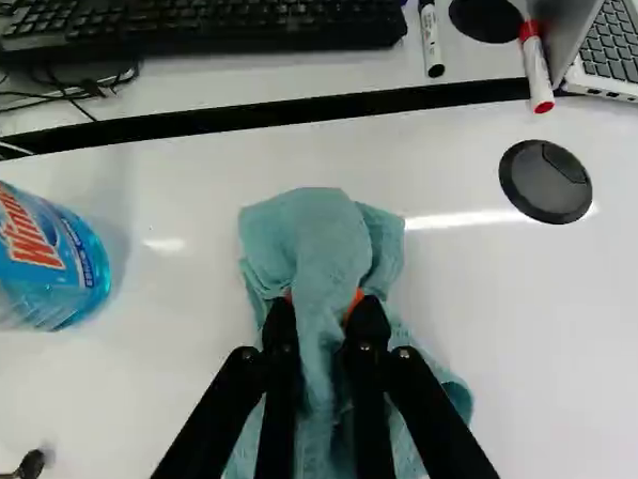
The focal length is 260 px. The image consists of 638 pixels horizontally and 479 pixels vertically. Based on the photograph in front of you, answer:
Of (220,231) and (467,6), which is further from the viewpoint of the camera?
(467,6)

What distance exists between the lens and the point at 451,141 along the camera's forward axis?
0.257 meters

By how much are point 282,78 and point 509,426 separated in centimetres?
37.4

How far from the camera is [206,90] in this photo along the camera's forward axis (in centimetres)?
27.5

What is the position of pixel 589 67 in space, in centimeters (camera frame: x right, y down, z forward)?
(28.4, -18.1, 25.6)

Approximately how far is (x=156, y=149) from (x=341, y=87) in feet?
0.659

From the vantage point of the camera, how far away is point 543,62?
0.258 meters

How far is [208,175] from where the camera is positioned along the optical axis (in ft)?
0.821

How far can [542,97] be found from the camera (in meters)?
0.248

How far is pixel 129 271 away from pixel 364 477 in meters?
0.238

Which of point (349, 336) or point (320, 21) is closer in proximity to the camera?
point (349, 336)

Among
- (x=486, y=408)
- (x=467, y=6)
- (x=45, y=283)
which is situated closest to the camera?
(x=45, y=283)

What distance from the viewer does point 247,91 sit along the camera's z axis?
0.898 feet

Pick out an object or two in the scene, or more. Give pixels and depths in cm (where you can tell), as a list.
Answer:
- white desk [570,342]: 19.9 cm
- round black cap [544,181]: 23.9 cm
- laptop [617,48]
- black-capped marker [431,37]: 26.9 cm
- keyboard [201,16]: 26.3 cm
- red-capped marker [538,70]: 25.8 cm

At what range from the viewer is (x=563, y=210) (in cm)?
23.1

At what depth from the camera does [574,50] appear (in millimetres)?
221

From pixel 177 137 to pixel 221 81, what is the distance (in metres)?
0.077

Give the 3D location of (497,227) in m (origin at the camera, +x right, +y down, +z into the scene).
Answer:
(0.163, -0.011, 0.230)
